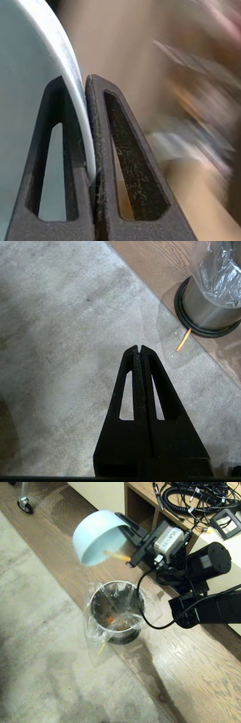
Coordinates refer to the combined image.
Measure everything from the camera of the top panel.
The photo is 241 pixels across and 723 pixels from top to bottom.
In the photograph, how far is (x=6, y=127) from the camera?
0.596ft

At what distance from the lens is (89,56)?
1490 mm

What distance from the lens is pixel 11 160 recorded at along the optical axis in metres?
0.187

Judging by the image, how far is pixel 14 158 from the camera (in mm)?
187
